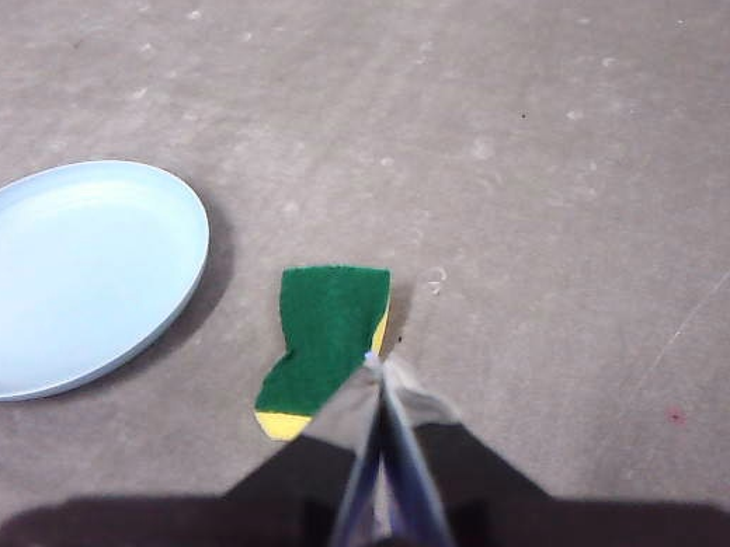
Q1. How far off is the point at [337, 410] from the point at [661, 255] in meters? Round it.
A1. 0.37

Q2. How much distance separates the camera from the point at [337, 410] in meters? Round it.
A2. 0.11

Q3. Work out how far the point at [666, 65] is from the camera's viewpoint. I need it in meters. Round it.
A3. 0.55

